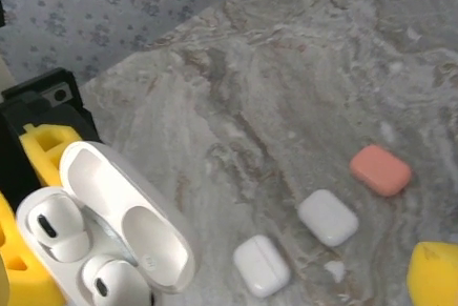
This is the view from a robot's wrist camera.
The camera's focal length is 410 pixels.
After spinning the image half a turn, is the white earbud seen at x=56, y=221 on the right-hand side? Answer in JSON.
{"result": "yes"}
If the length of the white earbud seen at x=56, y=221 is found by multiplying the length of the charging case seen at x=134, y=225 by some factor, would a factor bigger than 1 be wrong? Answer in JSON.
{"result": "yes"}
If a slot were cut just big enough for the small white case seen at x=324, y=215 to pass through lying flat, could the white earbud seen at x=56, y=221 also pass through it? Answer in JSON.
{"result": "yes"}
